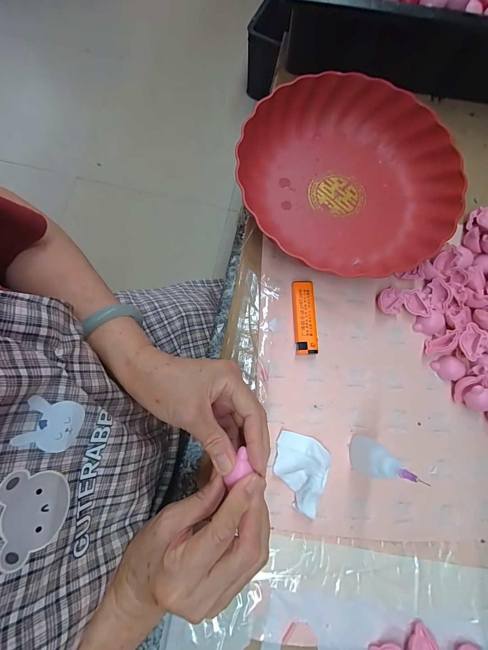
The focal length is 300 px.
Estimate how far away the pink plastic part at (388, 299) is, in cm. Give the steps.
Endpoints: (391, 286), (391, 315)
Physical size ≈ 3.2 cm
Apparent size = 315 - 286 = 29 px
Depth = focal length * physical size / apparent size = 300 * 3.2 / 29 = 33.1 cm
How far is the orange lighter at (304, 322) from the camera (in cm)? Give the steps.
Endpoints: (301, 281), (307, 354)
Physical size ≈ 8.1 cm
Apparent size = sqrt((307 - 301)^2 + (354 - 281)^2) = 73 px
Depth = focal length * physical size / apparent size = 300 * 8.1 / 73 = 33.3 cm
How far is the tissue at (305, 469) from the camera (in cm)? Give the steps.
Endpoints: (315, 438), (295, 508)
Physical size ≈ 7.0 cm
Apparent size = sqrt((315 - 295)^2 + (508 - 438)^2) = 73 px
Depth = focal length * physical size / apparent size = 300 * 7.0 / 73 = 28.8 cm
